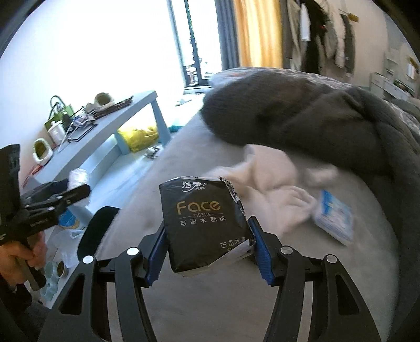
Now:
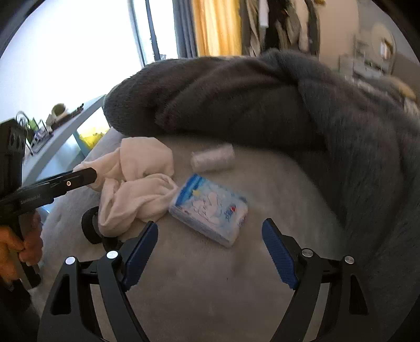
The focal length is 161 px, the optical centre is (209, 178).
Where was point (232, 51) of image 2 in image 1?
[273, 62]
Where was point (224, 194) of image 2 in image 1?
[343, 207]
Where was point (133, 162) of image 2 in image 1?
[267, 172]
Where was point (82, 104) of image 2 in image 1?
[131, 97]
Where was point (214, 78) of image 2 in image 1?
[324, 105]
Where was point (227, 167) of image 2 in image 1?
[329, 184]
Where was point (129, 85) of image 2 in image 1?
[244, 88]
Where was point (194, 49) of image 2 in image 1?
[236, 56]
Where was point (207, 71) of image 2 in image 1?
[310, 94]
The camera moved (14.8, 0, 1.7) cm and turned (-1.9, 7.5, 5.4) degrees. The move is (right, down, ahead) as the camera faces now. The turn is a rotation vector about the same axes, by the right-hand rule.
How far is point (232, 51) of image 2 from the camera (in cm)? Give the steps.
Same point in image 1: (273, 62)
Lens distortion: too large to triangulate
Depth ≈ 131.8 cm
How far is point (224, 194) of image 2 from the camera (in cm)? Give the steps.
Same point in image 1: (343, 207)
Lens distortion: too large to triangulate
Depth ≈ 17.2 cm
